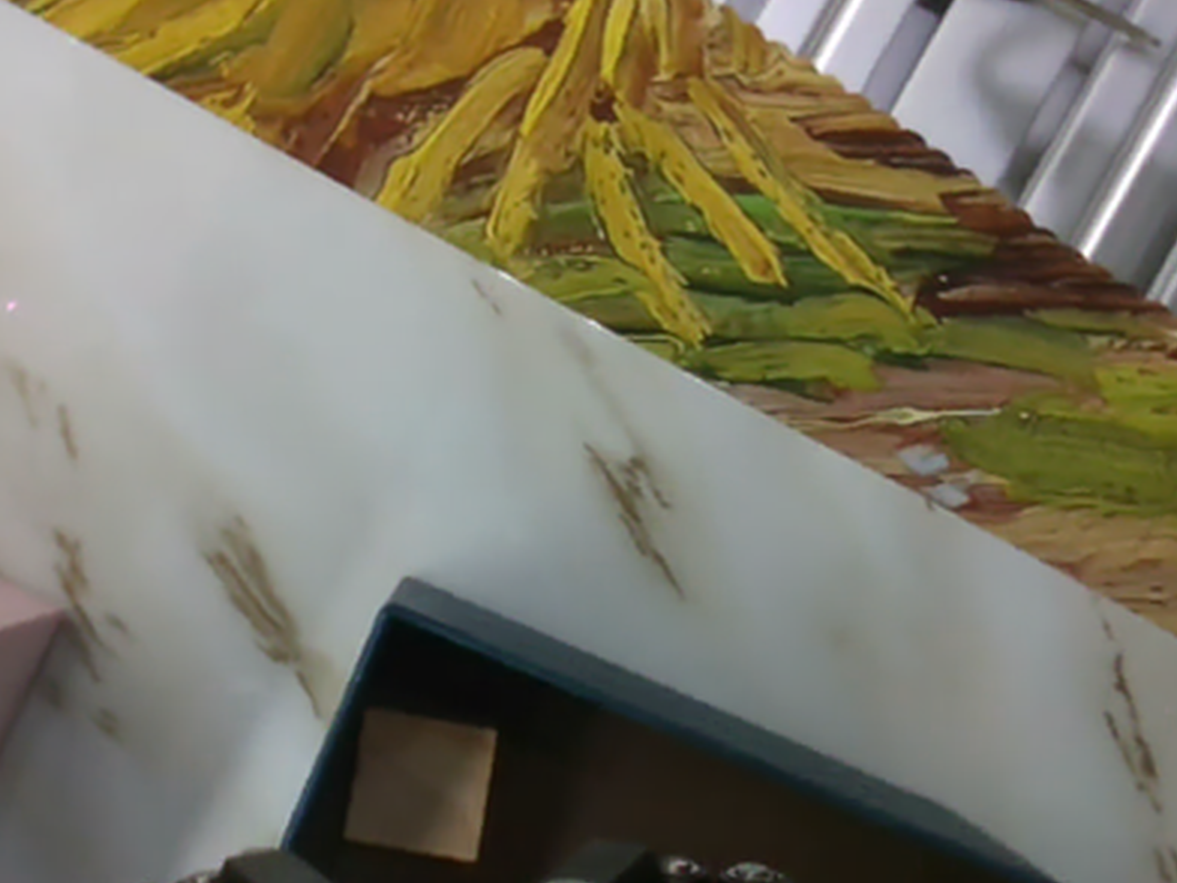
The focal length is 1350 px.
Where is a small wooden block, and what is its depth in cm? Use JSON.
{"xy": [424, 773], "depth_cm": 30.5}
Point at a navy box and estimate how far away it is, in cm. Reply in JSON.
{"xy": [629, 761], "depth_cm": 33.4}
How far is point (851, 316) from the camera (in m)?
0.334
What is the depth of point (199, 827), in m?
0.337
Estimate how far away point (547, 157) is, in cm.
33.3
